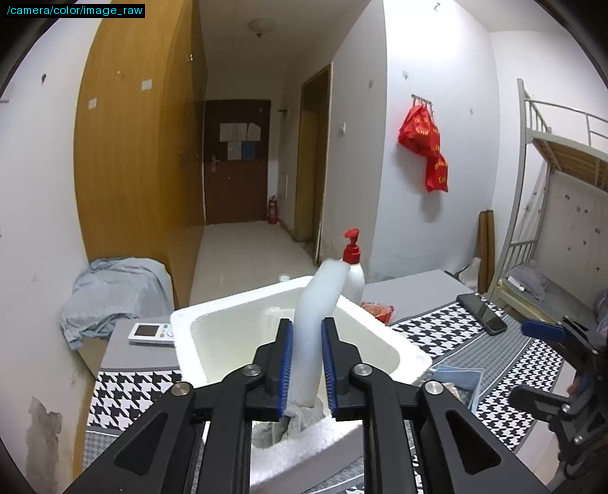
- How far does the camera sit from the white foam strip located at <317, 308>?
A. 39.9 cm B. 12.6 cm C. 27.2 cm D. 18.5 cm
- B
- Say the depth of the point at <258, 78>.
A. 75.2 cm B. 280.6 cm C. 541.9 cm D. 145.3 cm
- B
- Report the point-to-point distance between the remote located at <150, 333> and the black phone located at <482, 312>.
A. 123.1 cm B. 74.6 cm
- B
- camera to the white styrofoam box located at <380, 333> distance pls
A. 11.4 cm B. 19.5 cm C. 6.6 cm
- B
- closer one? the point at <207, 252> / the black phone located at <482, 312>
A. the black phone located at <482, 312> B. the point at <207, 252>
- A
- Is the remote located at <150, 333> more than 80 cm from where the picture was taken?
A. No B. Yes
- A
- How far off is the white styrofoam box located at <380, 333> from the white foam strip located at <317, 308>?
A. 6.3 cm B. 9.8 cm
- B
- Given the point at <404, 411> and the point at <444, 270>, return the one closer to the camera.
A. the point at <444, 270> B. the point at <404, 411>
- B
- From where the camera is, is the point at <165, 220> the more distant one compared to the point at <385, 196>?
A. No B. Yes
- A
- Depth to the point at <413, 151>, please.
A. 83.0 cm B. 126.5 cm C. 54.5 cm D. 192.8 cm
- B
